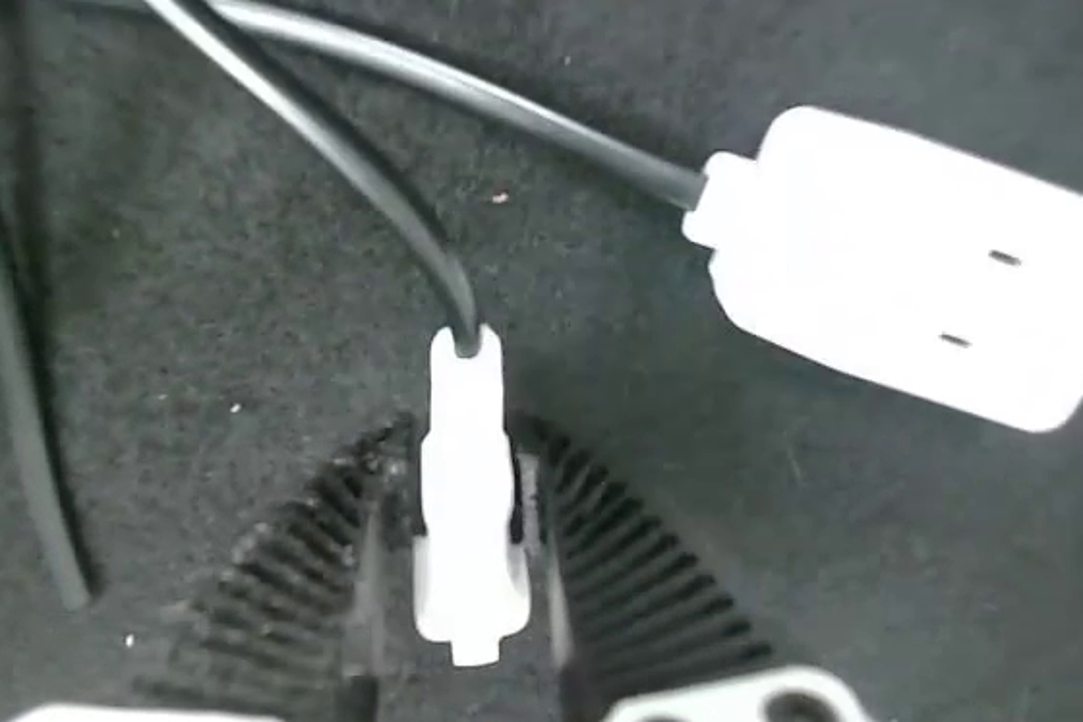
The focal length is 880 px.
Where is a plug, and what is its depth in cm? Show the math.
Position in the image: (468, 490)
Edge pixels: (420, 496), (515, 496)
Size in the image = 515 − 420 = 95 px
Actual size ≈ 1.3 cm
Distance from the camera = focal length × actual size ÷ size in the image = 880 × 1.3 ÷ 95 = 12.0 cm
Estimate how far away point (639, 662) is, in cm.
8.6
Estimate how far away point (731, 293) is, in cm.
11.8
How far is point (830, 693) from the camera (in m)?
0.078
